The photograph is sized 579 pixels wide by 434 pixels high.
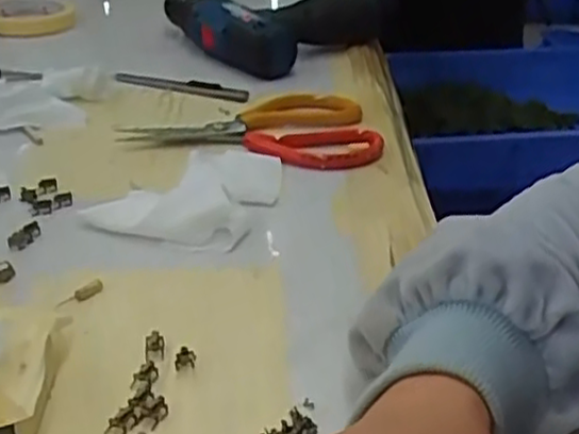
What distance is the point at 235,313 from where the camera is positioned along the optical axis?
40.7 cm

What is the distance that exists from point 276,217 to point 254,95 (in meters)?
0.201

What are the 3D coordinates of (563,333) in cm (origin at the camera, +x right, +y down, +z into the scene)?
(10.2, 4.3, 28.9)

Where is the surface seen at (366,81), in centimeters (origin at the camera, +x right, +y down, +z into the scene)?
(7.1, -12.5, 72.5)

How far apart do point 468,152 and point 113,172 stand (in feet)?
2.040

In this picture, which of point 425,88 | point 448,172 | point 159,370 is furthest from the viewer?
point 425,88

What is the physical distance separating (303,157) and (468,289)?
0.277 metres

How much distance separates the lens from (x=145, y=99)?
66.3 centimetres

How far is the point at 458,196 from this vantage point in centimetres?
103.2

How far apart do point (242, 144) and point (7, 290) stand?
0.729 ft

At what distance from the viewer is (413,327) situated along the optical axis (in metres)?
0.310

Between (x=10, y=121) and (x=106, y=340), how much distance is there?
10.92 inches

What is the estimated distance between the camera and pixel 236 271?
0.435 m

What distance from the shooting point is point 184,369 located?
0.359m

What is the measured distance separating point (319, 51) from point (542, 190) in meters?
0.389

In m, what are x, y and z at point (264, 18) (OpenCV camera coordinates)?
(-0.023, -0.181, 0.721)

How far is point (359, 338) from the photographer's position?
327mm

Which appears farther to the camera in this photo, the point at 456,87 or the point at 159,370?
the point at 456,87

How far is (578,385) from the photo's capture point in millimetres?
291

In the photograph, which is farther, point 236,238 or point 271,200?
point 271,200

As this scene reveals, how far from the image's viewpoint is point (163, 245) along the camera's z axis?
452 mm

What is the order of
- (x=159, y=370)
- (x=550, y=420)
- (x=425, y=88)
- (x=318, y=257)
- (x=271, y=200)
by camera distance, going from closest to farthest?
(x=550, y=420)
(x=159, y=370)
(x=318, y=257)
(x=271, y=200)
(x=425, y=88)

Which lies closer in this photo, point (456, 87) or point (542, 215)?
point (542, 215)
